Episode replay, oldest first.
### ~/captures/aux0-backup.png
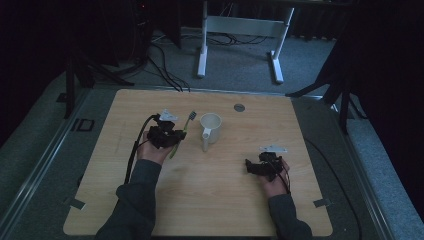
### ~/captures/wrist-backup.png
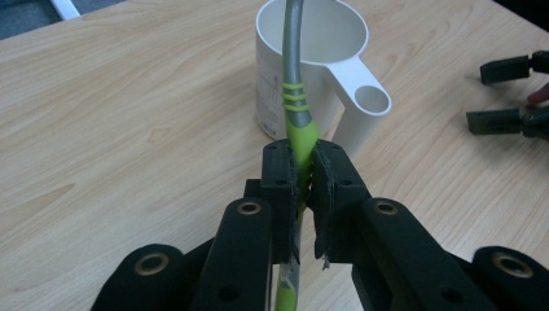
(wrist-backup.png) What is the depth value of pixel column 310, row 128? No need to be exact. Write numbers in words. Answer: ten centimetres
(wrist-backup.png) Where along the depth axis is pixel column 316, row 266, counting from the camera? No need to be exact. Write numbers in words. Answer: twenty centimetres
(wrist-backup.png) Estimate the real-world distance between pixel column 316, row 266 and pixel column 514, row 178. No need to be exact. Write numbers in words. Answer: twenty-one centimetres
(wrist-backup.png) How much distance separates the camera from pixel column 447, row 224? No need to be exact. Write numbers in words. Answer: twenty-three centimetres
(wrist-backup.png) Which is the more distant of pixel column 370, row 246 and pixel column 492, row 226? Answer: pixel column 492, row 226
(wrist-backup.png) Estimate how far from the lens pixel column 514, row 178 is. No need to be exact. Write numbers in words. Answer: twenty-six centimetres
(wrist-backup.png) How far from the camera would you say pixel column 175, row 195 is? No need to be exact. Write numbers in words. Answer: twenty-two centimetres
